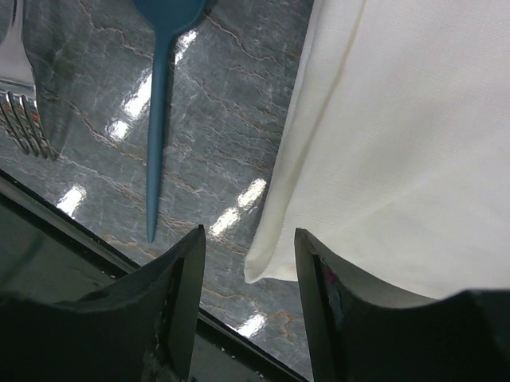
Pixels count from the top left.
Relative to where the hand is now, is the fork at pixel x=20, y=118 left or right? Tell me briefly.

Left, as far as I can tell.

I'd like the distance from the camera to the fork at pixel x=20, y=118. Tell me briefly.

Looks like 7.3in.

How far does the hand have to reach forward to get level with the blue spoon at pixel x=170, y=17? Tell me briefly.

Roughly 3.5in ahead of the tips.

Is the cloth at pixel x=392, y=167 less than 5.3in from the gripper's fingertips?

Yes

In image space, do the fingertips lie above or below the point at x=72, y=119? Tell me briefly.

In the photo, the fingertips are below the point at x=72, y=119.

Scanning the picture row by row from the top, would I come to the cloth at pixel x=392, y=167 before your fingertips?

Yes.

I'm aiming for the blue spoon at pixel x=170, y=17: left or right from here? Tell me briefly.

left

